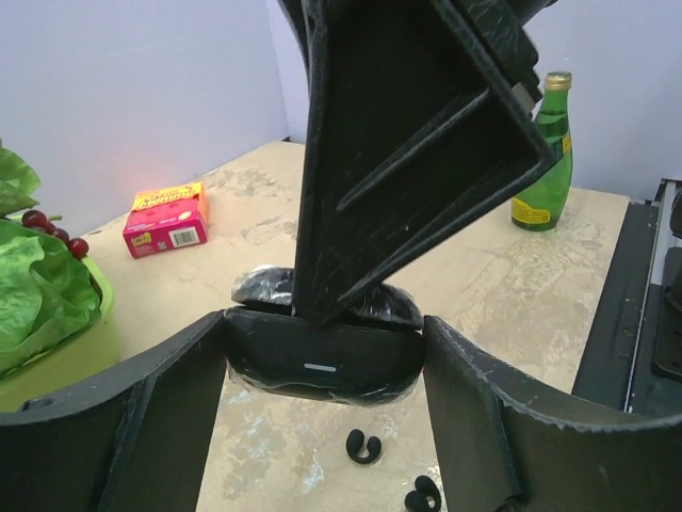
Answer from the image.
The estimated depth of the point at (x=366, y=381) from the camera is 12.8cm.
The estimated depth of the point at (x=532, y=37) from the camera is 59.7cm.
The distance between the lens and the point at (x=376, y=492) is 29.0cm.
